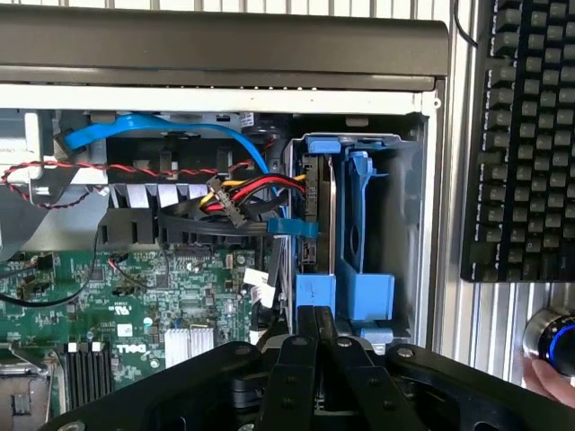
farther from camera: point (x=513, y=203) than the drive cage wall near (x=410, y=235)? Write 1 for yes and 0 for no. 1
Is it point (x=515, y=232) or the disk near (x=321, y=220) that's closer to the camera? disk near (x=321, y=220)
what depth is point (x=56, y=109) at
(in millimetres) 162
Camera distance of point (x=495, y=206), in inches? 12.6
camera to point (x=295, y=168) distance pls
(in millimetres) 194
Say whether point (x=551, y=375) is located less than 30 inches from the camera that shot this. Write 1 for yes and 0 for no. 1
